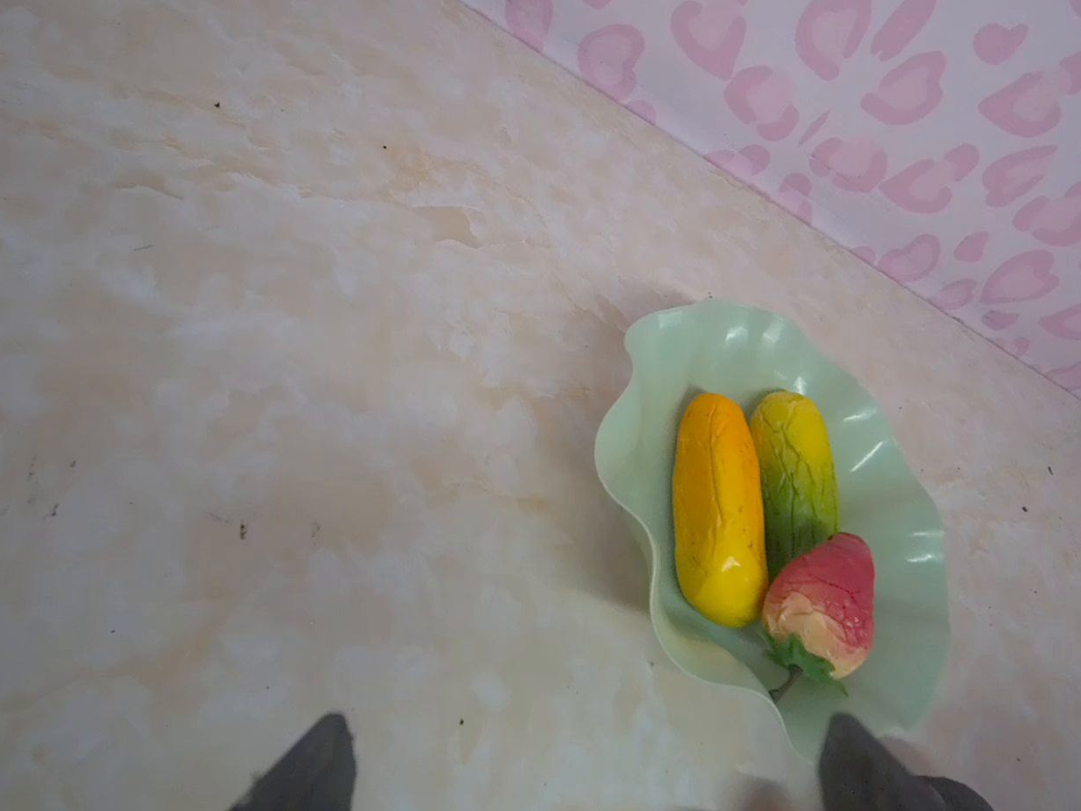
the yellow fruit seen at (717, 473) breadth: 46 millimeters
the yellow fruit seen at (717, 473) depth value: 309 millimeters
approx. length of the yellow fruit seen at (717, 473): 118 millimeters
